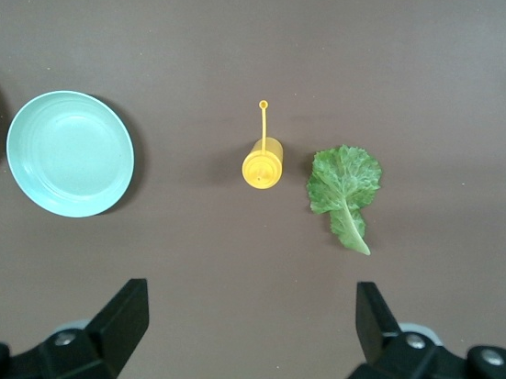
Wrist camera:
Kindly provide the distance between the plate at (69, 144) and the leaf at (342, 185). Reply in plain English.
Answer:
A string stretched from the plate at (69, 144) to the leaf at (342, 185) would measure 43.8 cm.
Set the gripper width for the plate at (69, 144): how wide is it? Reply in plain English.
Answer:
The true width of the plate at (69, 144) is 19.8 cm.
